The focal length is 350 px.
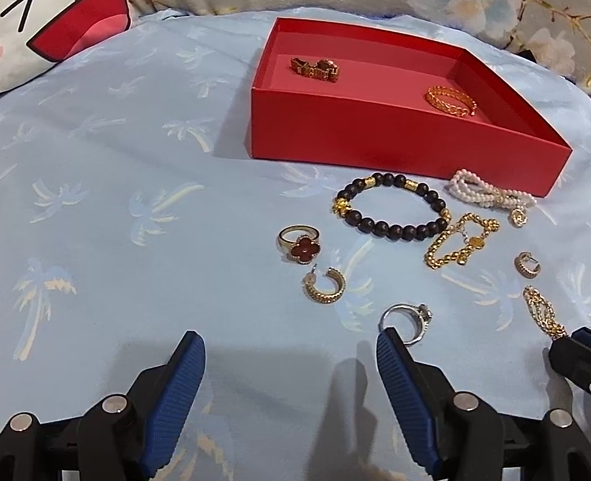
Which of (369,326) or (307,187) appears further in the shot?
(307,187)

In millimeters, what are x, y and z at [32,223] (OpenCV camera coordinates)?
(-159, -11, 165)

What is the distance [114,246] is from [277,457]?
0.127 metres

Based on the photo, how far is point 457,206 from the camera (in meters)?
0.208

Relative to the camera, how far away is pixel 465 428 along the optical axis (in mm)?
64

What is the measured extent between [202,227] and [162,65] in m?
0.274

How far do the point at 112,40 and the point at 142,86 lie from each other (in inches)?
7.44

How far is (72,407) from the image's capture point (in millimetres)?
105

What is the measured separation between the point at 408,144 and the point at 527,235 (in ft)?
0.340

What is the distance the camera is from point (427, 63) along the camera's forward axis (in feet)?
1.235

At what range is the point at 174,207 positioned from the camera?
18.3cm

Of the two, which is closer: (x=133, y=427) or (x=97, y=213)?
(x=133, y=427)

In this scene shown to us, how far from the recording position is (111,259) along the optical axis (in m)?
0.155

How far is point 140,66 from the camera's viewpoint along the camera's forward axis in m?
0.340

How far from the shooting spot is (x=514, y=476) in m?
0.096

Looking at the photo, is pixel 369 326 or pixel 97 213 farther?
pixel 97 213

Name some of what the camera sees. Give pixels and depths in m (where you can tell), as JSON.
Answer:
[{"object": "silver ring", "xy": [407, 320]}, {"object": "black bead bracelet", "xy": [392, 212]}, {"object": "cat-face pillow", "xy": [18, 13]}, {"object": "red box", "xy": [400, 142], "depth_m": 0.207}]

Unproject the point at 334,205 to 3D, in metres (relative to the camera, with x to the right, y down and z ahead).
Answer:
(0.022, -0.020, 0.191)
